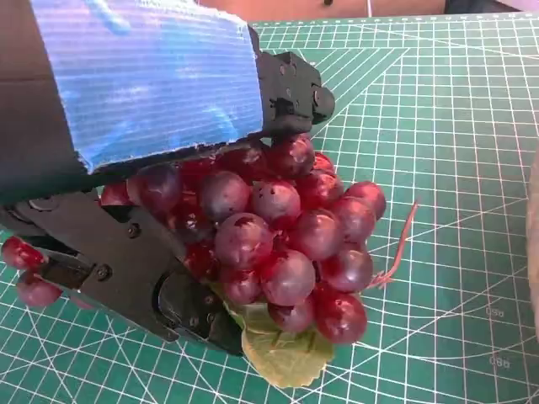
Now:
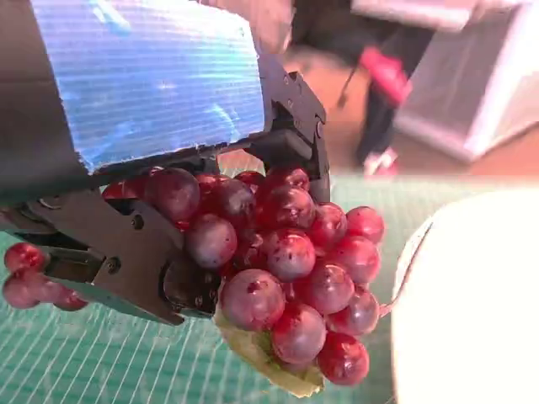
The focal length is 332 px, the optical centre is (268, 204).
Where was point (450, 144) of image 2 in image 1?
out of view
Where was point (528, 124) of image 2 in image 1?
out of view
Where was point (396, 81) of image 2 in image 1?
out of view
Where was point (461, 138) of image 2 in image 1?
out of view
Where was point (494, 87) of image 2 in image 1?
out of view
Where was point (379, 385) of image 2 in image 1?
[479, 271]
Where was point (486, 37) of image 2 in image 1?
out of view
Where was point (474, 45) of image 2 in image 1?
out of view
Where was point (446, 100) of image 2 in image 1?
out of view
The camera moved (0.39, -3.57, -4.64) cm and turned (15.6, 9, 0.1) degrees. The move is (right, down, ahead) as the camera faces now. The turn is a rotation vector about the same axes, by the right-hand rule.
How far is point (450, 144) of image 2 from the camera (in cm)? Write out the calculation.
In image 1: out of view, so can't triangulate
Depth ≈ 171.4 cm
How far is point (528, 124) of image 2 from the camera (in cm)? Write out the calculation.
In image 1: out of view, so can't triangulate
Depth ≈ 168.9 cm
